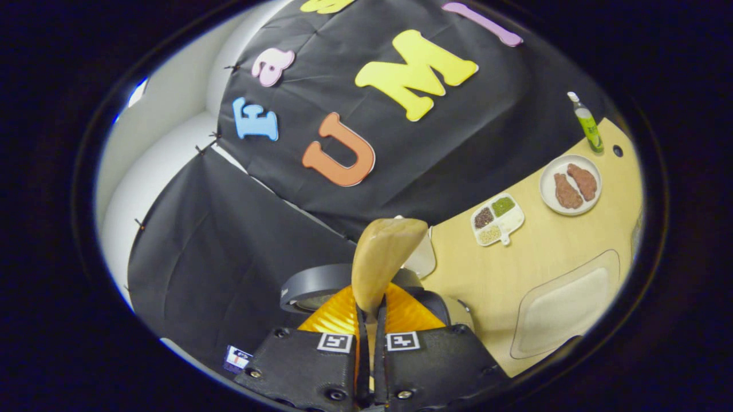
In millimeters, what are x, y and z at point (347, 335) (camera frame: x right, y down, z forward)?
(-9, 64, 63)

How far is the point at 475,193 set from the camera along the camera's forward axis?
64.3 cm

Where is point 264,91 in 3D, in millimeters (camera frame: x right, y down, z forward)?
(-460, -599, 554)

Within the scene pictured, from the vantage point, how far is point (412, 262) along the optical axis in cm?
53.7

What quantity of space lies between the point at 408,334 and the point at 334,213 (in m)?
0.86

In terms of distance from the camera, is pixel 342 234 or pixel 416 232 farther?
pixel 342 234

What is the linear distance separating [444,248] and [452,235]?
60 millimetres

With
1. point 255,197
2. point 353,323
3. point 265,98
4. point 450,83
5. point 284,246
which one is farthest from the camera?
point 284,246

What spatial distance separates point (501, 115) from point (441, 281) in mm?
660

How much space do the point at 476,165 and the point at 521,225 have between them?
12.20 inches

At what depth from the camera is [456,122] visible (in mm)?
503

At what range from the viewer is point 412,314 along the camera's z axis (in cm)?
8.7

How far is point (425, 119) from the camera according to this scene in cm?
53.6

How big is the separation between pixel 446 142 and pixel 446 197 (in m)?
0.26

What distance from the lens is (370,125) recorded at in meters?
0.60

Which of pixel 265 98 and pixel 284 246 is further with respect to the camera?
pixel 284 246

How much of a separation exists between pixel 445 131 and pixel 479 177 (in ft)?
0.78

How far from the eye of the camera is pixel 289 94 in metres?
0.56

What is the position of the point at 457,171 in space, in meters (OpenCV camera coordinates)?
(0.336, -0.160, 0.615)

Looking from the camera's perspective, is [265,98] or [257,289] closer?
[265,98]

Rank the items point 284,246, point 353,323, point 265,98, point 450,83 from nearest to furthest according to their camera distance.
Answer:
1. point 353,323
2. point 450,83
3. point 265,98
4. point 284,246

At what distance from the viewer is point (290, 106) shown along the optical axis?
1.965ft

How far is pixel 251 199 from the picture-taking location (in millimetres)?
796
